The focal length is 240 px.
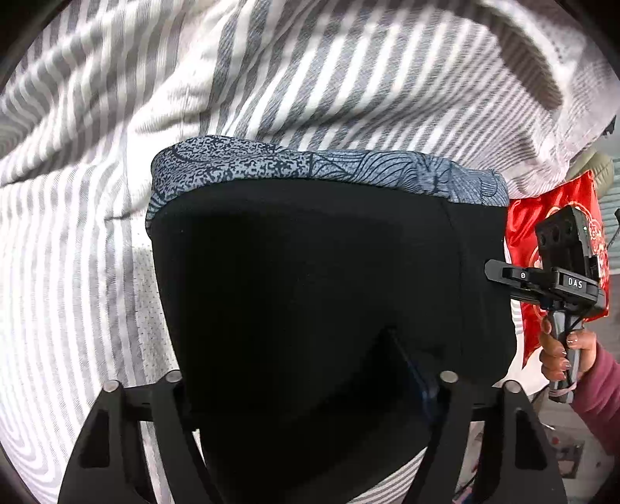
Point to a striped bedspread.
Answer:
(78,271)

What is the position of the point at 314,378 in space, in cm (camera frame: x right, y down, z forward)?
(0.2, 4.8, 9.3)

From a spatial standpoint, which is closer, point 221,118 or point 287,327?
point 287,327

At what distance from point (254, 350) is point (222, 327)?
0.01 metres

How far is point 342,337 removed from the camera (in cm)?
10.1

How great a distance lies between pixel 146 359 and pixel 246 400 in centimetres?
8.0

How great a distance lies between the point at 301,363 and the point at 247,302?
1.33 inches

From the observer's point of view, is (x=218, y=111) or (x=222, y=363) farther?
(x=218, y=111)

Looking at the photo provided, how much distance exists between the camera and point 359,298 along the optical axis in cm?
10.8

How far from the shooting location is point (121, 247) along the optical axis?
11.5 centimetres

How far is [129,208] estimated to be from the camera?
11.9 cm

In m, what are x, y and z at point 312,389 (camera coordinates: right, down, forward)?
(0.002, 0.053, 0.091)

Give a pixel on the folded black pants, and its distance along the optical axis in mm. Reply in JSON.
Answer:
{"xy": [310, 291], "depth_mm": 100}

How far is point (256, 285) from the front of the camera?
9.3 cm

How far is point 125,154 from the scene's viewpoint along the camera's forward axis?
10.8cm

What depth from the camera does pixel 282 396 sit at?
0.09 metres

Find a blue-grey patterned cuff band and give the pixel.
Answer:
[329, 170]

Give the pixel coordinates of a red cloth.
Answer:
[543,216]

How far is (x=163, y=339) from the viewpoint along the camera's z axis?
123 mm

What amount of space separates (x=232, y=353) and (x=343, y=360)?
0.05m
